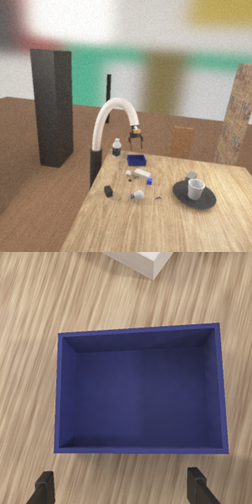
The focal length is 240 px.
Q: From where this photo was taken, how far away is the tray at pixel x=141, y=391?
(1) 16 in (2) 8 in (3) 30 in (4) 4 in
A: 2
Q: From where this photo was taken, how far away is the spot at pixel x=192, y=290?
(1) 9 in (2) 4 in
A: 1
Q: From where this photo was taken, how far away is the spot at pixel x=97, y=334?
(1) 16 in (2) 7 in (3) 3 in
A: 2
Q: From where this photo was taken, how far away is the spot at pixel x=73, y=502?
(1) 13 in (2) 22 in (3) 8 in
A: 3
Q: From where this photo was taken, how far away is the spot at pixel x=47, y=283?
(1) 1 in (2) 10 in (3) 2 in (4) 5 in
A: 2
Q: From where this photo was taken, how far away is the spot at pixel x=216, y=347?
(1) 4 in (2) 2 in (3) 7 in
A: 3
